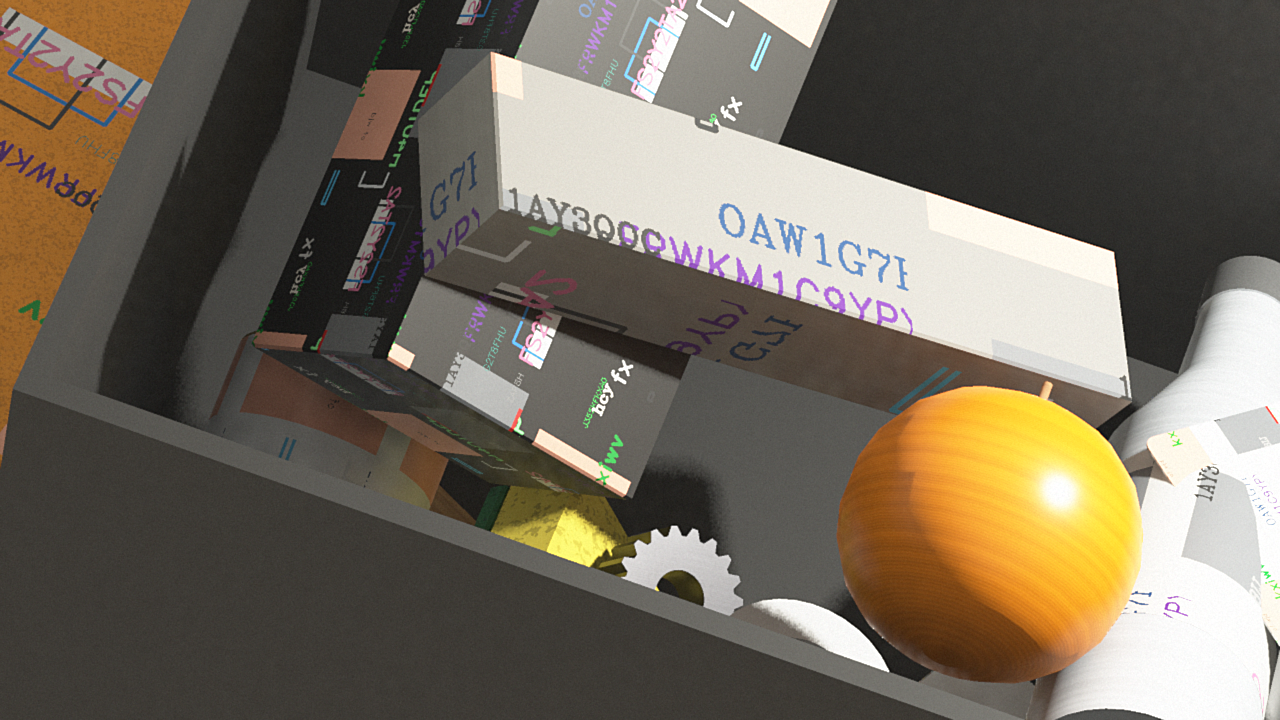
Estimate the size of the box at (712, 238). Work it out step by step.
True size ≈ 20.5 cm
Edges: (419, 152), (1126, 361)
Size in the image = √((1126 − 419)² + (361 − 152)²) = 737 px
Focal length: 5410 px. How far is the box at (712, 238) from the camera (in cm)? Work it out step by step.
Distance from the camera = focal length × true size ÷ size in the image = 5410 × 20.5 ÷ 737 = 150.5 cm
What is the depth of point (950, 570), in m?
1.356
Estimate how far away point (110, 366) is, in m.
1.426
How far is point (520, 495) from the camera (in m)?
1.504
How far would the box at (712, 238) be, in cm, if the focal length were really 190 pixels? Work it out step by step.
Distance from the camera = focal length × true size ÷ size in the image = 190 × 20.5 ÷ 737 = 5.3 cm
